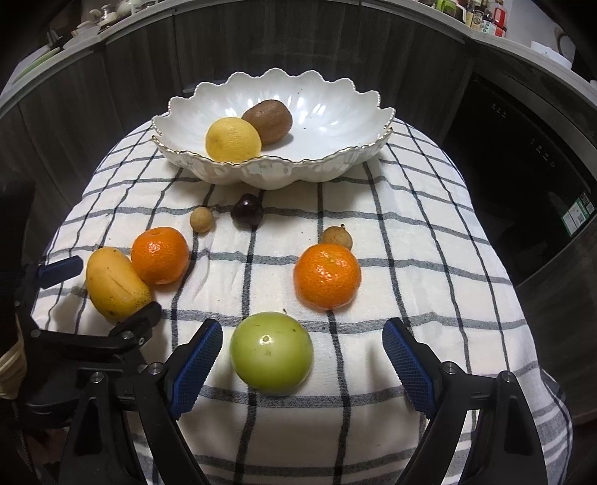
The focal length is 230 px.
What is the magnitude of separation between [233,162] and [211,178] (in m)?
0.04

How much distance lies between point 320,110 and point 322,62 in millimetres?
455

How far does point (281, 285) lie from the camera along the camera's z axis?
0.17 meters

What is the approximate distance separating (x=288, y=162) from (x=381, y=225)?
110 millimetres

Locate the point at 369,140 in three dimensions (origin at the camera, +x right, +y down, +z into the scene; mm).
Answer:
(78, -136, 237)

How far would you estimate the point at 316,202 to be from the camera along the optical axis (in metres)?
0.22

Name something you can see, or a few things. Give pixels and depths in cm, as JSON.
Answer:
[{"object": "bowl", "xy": [336, 123], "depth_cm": 29.0}, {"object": "green fruit", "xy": [271, 353], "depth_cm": 10.4}]

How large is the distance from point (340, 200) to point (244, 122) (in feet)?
0.42

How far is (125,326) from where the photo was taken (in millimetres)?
103

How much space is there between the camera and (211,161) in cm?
15.4

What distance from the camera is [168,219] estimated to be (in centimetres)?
19.9

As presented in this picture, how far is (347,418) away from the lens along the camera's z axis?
121 mm

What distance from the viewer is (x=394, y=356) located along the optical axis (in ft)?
0.32

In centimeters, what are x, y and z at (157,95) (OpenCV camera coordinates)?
(-56.7, -63.4, 60.0)

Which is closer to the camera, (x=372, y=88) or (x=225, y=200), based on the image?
(x=225, y=200)

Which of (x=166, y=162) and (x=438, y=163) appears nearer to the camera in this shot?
(x=166, y=162)

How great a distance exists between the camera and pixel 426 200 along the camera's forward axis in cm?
24.0

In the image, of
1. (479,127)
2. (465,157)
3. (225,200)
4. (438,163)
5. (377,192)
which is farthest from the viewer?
(465,157)
